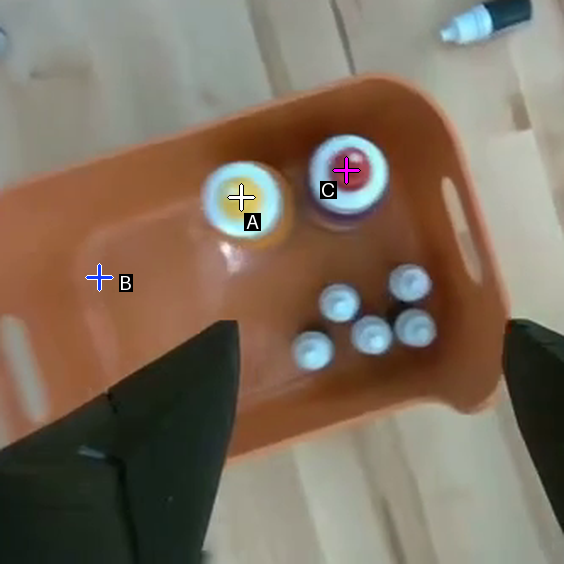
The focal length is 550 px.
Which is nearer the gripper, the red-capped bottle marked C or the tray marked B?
the red-capped bottle
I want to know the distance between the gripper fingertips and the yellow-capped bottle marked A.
4.0in
